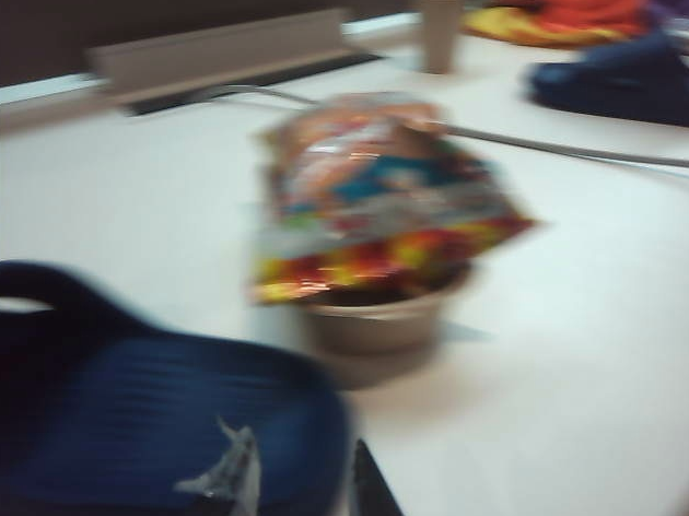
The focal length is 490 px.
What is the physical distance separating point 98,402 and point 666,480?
0.251 meters

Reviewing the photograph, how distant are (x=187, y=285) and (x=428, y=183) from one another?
0.170 m

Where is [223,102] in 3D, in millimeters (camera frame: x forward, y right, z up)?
(588, -142, 183)

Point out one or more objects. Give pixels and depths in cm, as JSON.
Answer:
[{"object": "blue slipper", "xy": [146, 400], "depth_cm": 22.4}, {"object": "bag", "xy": [376, 202], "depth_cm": 23.6}, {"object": "box", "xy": [378, 320], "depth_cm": 23.5}]

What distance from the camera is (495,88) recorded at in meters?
0.614

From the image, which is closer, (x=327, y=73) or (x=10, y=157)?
(x=10, y=157)

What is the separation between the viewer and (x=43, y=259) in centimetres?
34.6

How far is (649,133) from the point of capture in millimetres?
499

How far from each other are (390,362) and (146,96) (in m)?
0.496

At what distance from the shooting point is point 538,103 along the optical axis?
570 millimetres

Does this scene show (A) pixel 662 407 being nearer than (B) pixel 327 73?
Yes

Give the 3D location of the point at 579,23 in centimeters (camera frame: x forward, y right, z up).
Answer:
(76.7, 36.2, 36.3)

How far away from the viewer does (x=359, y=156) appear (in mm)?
241

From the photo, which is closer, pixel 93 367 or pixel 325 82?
pixel 93 367

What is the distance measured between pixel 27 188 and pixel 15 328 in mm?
223

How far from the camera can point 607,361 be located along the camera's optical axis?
10.46 inches

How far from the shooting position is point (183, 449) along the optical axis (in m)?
0.203

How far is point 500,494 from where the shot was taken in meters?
0.209
